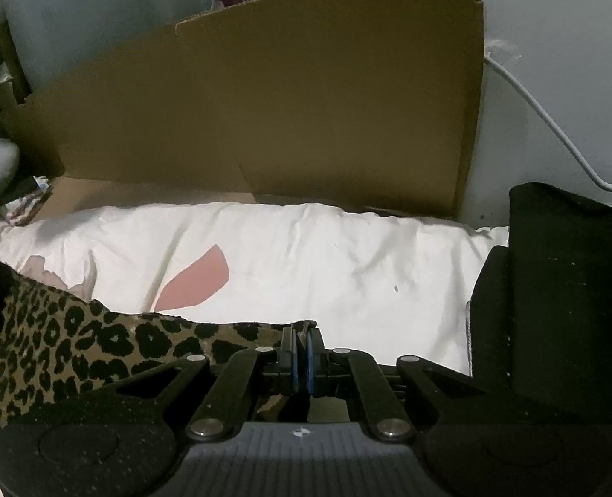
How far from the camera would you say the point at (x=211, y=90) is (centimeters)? 26.7 centimeters.
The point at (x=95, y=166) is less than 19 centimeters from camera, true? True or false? False.
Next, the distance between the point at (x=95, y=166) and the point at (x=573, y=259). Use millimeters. 635 millimeters.
